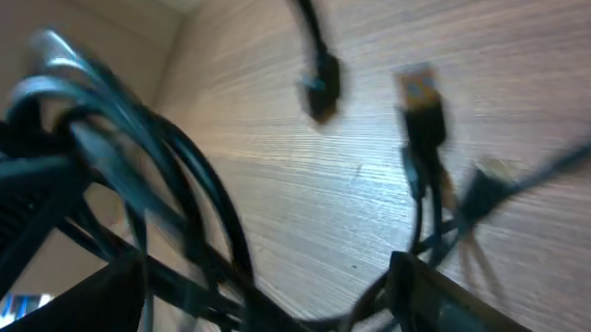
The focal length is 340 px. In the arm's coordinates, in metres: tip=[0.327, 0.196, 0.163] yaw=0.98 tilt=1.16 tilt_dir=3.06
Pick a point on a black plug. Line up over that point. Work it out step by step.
Black plug: at (320, 84)
Going straight down, the gripper lands at: (493, 299)
Offset right in the picture ≈ 0.025 m, after correcting for the viewing angle (in raw pixels, the point is left of the landing spot)
Offset up in the picture ≈ 0.048 m
Picture right, in the arm's axes = (cos(yaw), sin(yaw)) = (cos(0.98), sin(0.98)) = (0.557, 0.830)
Picture up, in the arm's axes = (-sin(yaw), cos(yaw)) = (-0.830, 0.557)
Move = offset right × picture right + offset up × picture up = 0.025 × (0.557, 0.830) + 0.048 × (-0.830, 0.557) = (-0.026, 0.047) m
New position = tip + move = (0.327, 0.196) + (-0.026, 0.047) = (0.301, 0.243) m
Distance to move = √((-0.026)² + 0.047²) = 0.054 m
Lined up already (within 0.02 m)? 0.054 ≥ 0.02, so no
